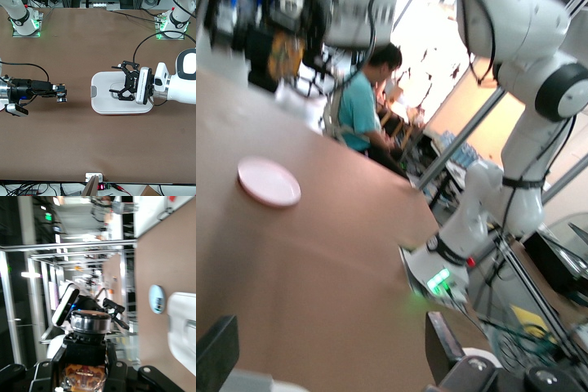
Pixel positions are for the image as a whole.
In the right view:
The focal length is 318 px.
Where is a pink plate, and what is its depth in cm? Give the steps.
Pixel: (269, 180)
Opposite edges: (238, 167), (300, 198)
Apparent size = sqrt((300 - 238)**2 + (198 - 167)**2) = 69 px
Real size ~ 19.2 cm
Depth = focal length * real size / apparent size = 318 * 19.2 / 69 = 88.5 cm
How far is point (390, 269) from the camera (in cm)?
93.6
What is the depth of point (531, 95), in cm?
58.4
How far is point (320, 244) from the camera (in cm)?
84.4
